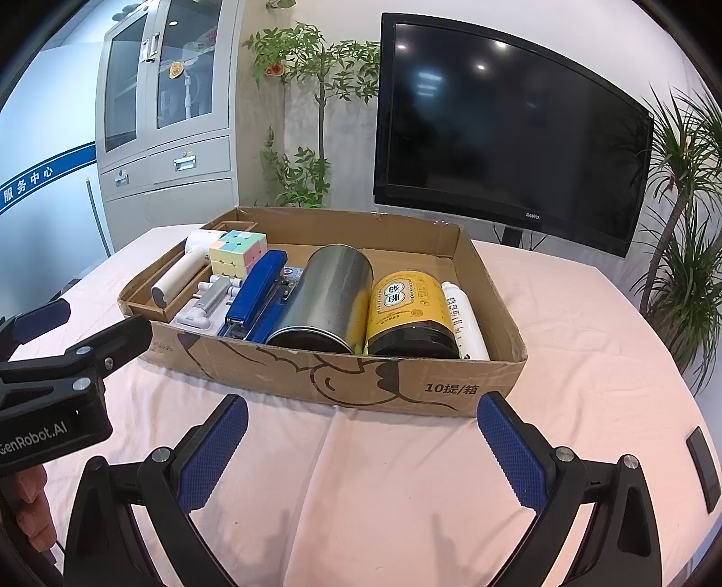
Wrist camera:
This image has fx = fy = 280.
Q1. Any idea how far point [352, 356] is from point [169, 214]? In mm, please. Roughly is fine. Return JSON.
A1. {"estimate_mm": 1062}

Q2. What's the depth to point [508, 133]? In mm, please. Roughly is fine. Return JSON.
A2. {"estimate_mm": 658}

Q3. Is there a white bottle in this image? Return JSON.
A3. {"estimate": true}

